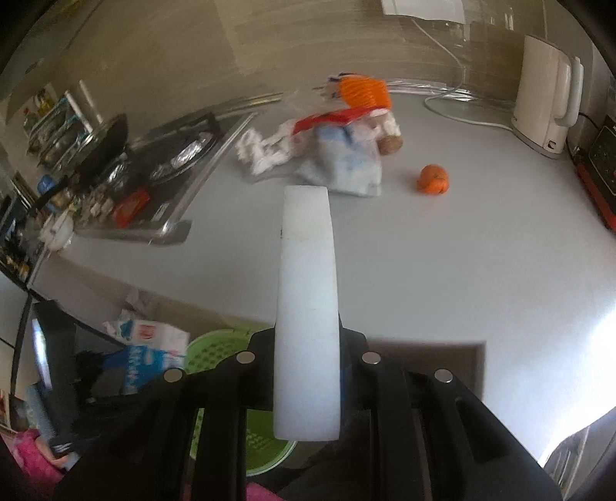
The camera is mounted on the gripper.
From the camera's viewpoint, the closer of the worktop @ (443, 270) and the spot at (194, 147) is the worktop @ (443, 270).
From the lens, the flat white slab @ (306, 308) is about 0.084m away.
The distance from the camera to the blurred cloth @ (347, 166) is 0.270m.
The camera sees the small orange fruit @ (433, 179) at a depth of 0.242m.
